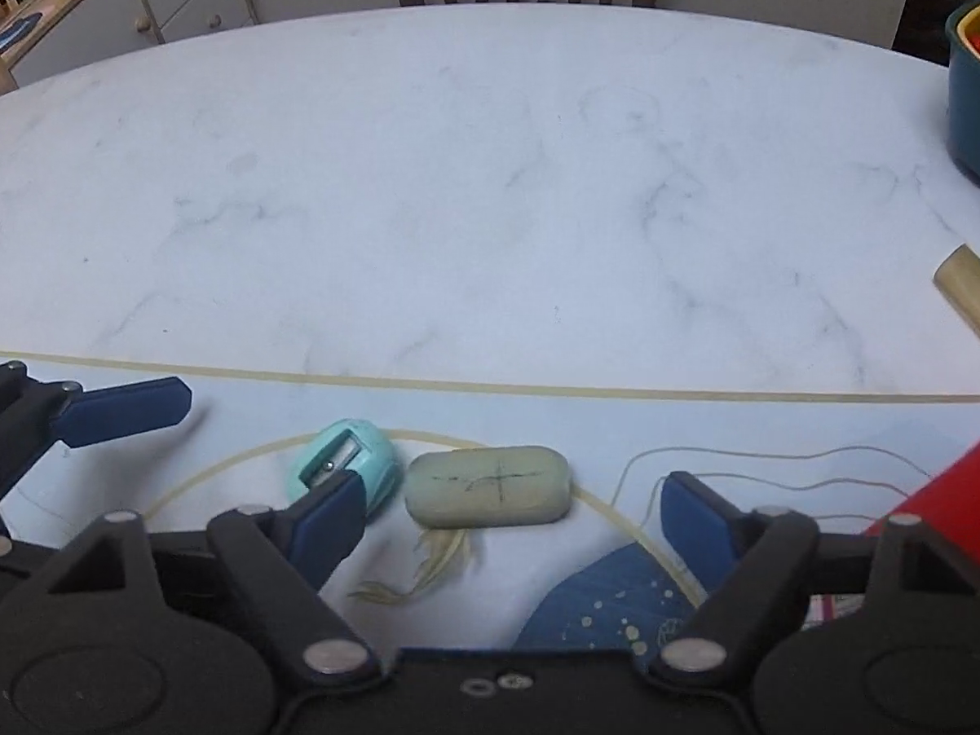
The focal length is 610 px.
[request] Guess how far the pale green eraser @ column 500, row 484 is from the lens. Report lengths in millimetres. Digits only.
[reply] 184
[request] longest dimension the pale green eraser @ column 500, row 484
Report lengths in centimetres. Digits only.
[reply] 5
